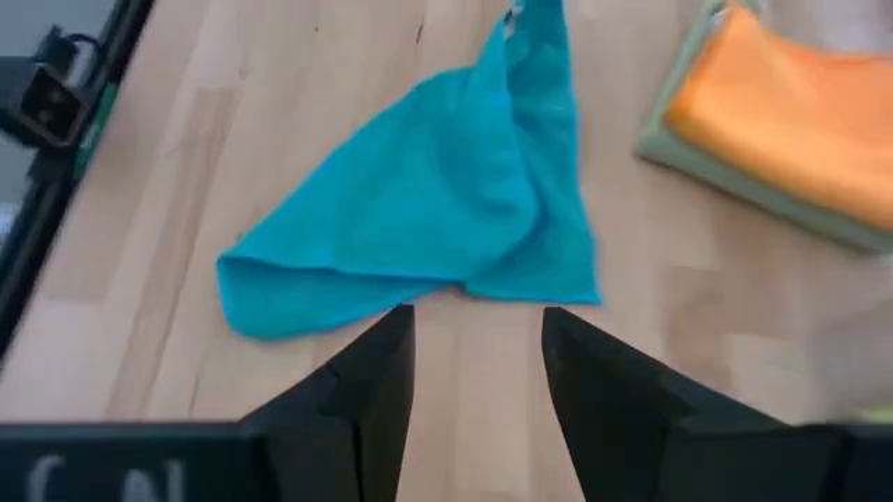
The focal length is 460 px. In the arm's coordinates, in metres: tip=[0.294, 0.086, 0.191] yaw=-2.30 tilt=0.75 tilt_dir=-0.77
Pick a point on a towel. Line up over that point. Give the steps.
Towel: at (434, 209)
Where the gripper would land: (453, 397)
Gap right in the picture ≈ -0.014 m
Gap up in the picture ≈ 0.125 m
Picture right, in the arm's axes = (cos(yaw), sin(yaw)) = (cos(-2.30), sin(-2.30)) = (-0.666, -0.746)
Picture up, in the arm's axes = (-sin(yaw), cos(yaw)) = (0.746, -0.666)
Move = gap right * picture right + gap up * picture up = -0.014 * (-0.666, -0.746) + 0.125 * (0.746, -0.666) = (0.103, -0.073) m
New position = tip + move = (0.294, 0.086) + (0.103, -0.073) = (0.397, 0.013) m
Distance to move = sqrt(0.103^2 + (-0.073)^2) = 0.126 m
Lined up before moving (within 0.02 m)? 0.126 >= 0.02, so no
